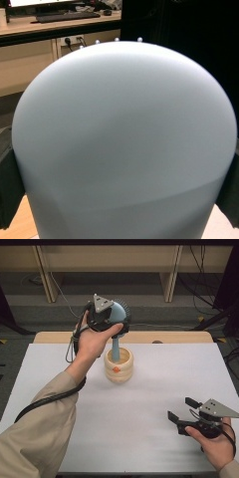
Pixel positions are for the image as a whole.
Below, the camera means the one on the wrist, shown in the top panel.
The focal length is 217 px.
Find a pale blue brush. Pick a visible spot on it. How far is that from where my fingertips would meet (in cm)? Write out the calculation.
Where the fingertips would meet: at (112, 134), depth ≈ 11.4 cm
Pale blue brush: at (125, 144), depth ≈ 6.6 cm
Ahead = object depth - fingertip depth = 6.6 - 11.4 = -4.8 cm
Right of the fingertips ≈ 0.0 cm
Down from the fingertips ≈ 0.0 cm
Straight-line distance = sqrt(ahead^2 + right^2 + down^2) = sqrt((-4.8)^2 + 0.0^2 + 0.0^2) = 4.8 cm
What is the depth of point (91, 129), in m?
0.065
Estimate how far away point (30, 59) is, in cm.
147.0
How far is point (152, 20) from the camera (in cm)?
121.0
